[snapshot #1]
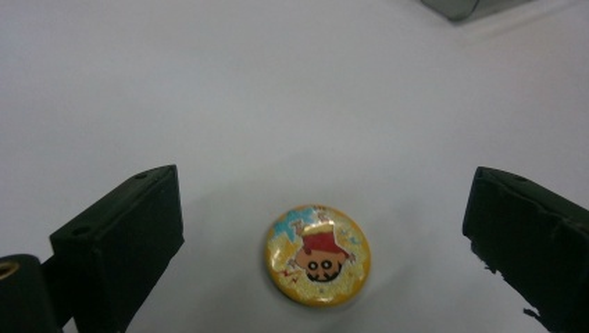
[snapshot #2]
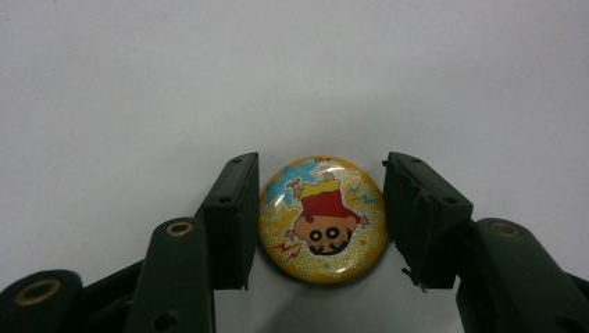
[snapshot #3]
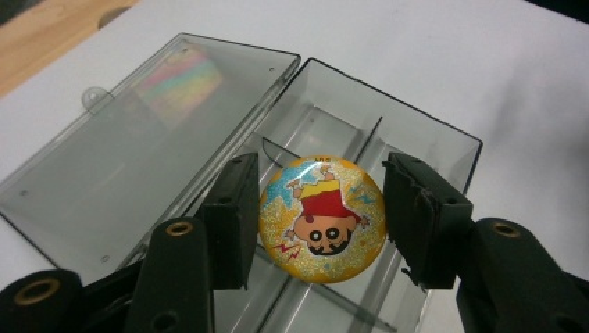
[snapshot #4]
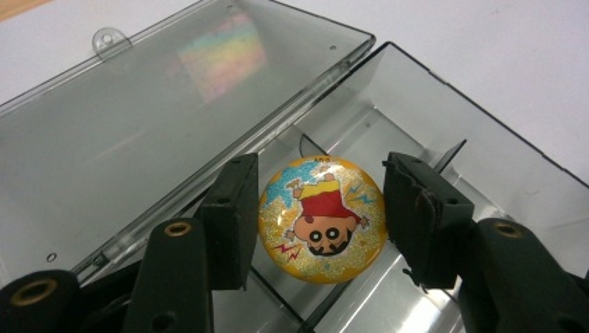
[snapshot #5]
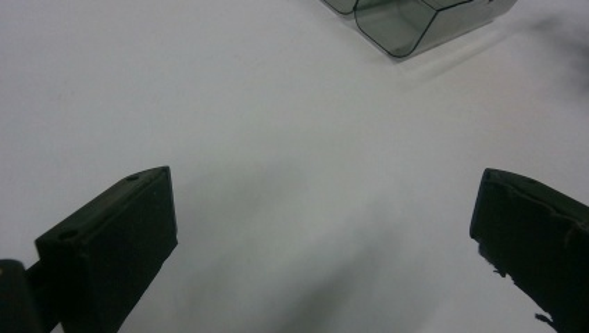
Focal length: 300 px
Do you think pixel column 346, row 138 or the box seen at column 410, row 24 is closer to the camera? pixel column 346, row 138
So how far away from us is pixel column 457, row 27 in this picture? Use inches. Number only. 10.1
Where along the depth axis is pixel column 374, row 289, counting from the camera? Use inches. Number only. 5.2
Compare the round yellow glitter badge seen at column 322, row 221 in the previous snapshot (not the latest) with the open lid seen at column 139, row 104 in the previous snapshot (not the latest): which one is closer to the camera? round yellow glitter badge
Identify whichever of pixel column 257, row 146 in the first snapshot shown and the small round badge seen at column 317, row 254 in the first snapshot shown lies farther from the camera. pixel column 257, row 146 in the first snapshot shown
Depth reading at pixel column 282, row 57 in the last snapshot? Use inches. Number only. 8.1
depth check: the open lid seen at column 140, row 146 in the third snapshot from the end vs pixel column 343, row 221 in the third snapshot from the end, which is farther open lid seen at column 140, row 146 in the third snapshot from the end
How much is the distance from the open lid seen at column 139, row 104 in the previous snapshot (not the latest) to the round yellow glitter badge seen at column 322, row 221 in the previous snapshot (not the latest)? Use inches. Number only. 5.4
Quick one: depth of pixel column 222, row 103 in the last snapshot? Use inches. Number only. 6.8
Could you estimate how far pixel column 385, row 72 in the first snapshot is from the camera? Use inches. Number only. 8.4
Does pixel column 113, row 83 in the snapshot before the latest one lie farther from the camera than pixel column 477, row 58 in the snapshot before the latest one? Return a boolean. false
